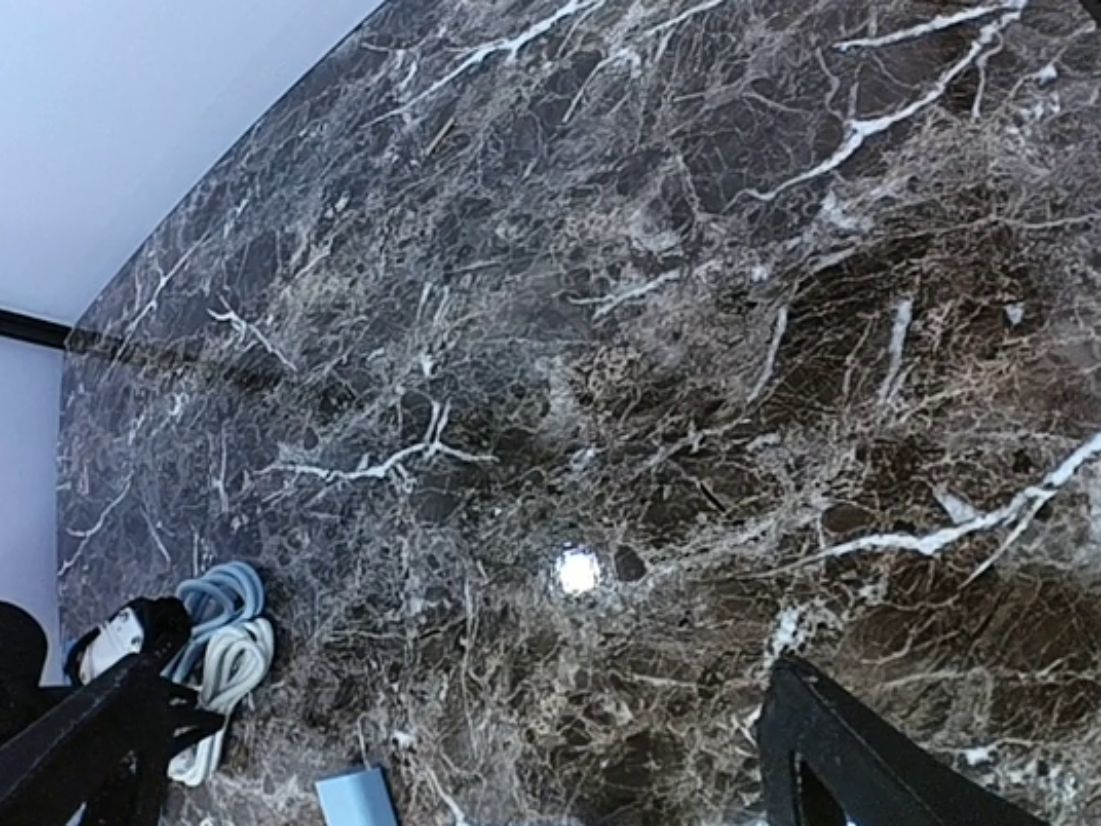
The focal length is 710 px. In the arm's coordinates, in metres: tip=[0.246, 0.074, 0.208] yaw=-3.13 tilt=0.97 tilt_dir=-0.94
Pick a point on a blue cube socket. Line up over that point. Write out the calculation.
Blue cube socket: pixel (354, 800)
Going straight down, the gripper lands at: (809, 597)
Gap right in the image ≈ -0.239 m
Gap up in the image ≈ -0.120 m
Image right, in the arm's axes = (cos(yaw), sin(yaw)) = (cos(-3.13), sin(-3.13)) = (-1.000, -0.012)
Image up, in the arm's axes = (-sin(yaw), cos(yaw)) = (0.012, -1.000)
Move = gap right × image right + gap up × image up = -0.239 × (-1.000, -0.012) + (-0.120) × (0.012, -1.000) = (0.238, 0.123) m
New position = tip + move = (0.246, 0.074) + (0.238, 0.123) = (0.484, 0.197) m
Distance to move = √(0.238² + 0.123²) = 0.268 m
Lined up to begin with (within 0.02 m)? 0.268 ≥ 0.02, so no
